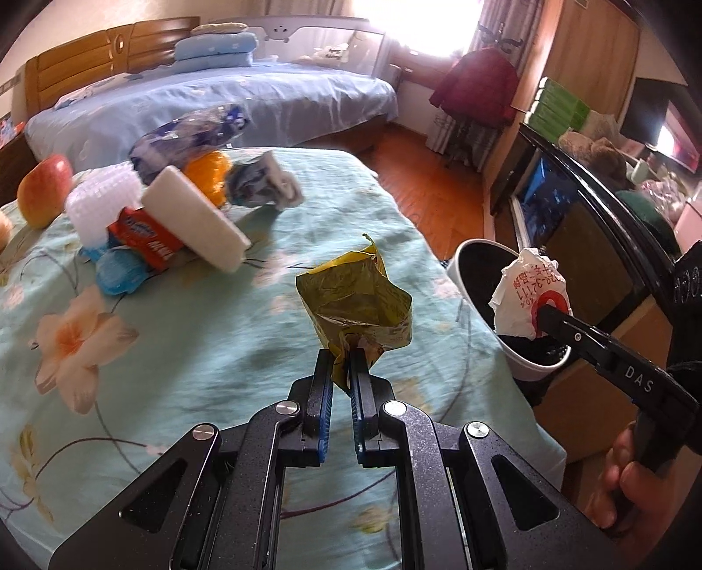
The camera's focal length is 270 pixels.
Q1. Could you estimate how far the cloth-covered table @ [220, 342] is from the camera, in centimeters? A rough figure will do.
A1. about 15 cm

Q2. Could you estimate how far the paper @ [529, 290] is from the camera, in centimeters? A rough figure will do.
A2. about 15 cm

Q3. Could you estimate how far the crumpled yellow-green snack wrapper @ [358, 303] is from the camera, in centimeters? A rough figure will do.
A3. about 11 cm

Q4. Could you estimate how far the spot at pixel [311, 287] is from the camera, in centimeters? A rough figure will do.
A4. about 11 cm

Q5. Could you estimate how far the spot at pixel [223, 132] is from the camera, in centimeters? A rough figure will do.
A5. about 18 cm

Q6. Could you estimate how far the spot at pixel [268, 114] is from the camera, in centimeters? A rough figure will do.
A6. about 61 cm

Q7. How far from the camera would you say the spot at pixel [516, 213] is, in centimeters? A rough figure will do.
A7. about 89 cm

